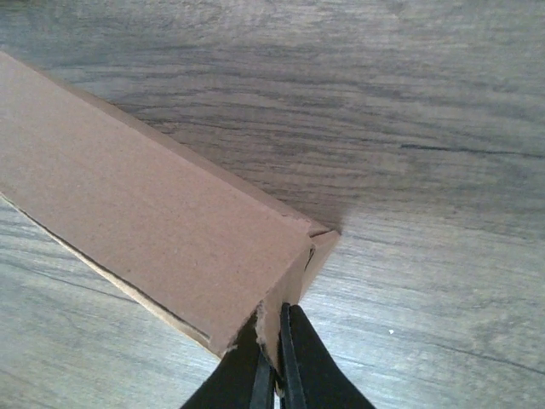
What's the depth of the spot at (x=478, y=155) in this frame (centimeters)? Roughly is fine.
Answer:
17 cm
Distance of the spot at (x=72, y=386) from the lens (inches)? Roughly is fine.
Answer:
10 in
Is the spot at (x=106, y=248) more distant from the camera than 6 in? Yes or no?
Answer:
no
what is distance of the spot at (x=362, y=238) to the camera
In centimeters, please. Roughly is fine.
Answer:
19 cm
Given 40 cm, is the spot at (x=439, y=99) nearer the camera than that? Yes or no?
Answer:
yes
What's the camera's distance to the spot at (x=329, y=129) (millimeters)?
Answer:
190 mm
